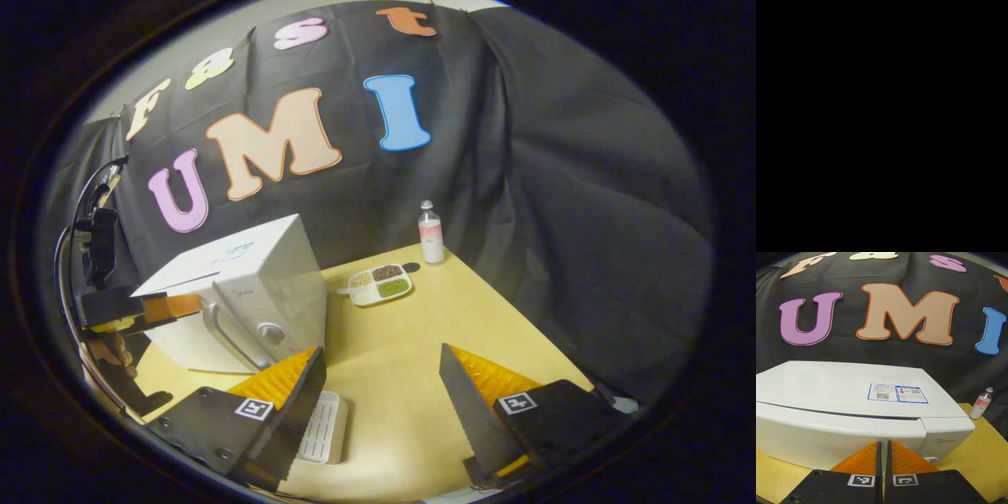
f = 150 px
Guess how far the white microwave at pixel column 830, row 387 is from the lens. [cm] Number only.
Answer: 21
From this vantage point, how far off is the bottle at pixel column 981, row 403? [cm] Number only.
Answer: 49
What distance separates pixel column 863, row 415 from the camera? [cm] Number only.
Answer: 15
In terms of distance from the camera, does pixel column 911, row 475 exceed pixel column 783, row 416? Answer yes or no.
Answer: No
Of the two, pixel column 766, row 393 and pixel column 891, row 350, which is closest to the camera?
Answer: pixel column 766, row 393
Measure the straight-line distance from the white microwave at pixel column 830, row 387 to the bottle at pixel column 981, row 403. [cm] Number only.
Answer: 57
Out of pixel column 770, row 410 and pixel column 874, row 453, which one is the farther away?
Answer: pixel column 770, row 410
need distance pixel column 863, row 415 to pixel column 770, row 410
[cm] Number only.
Answer: 12
